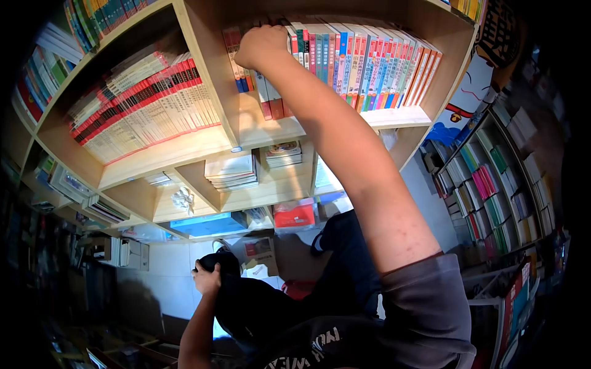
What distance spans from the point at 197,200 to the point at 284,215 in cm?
43.7

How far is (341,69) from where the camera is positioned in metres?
0.353

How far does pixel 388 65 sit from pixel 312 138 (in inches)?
12.39

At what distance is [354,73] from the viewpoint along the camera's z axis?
36.3cm

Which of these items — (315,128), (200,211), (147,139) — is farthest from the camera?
(200,211)

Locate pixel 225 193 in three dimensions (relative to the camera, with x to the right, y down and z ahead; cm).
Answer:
(-27.3, 2.9, 81.1)

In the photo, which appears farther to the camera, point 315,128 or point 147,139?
point 147,139

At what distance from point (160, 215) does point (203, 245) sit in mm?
476

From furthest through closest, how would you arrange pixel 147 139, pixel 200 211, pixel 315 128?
1. pixel 200 211
2. pixel 147 139
3. pixel 315 128

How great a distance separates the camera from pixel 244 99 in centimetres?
52.7

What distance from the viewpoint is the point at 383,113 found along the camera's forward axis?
47.4 cm

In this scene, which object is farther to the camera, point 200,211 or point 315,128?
point 200,211

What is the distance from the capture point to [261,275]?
100.0cm

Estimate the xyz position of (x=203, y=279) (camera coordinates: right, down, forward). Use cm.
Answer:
(-28.1, 31.1, 53.1)

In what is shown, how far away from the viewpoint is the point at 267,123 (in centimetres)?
46.8

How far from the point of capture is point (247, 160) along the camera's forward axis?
0.705 meters

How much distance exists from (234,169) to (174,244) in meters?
0.946

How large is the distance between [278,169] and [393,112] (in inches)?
21.13

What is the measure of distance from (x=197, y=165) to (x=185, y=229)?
518mm

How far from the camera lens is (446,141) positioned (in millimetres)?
925

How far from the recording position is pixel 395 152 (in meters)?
0.723

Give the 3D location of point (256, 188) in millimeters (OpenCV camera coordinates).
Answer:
(-135, 9, 812)
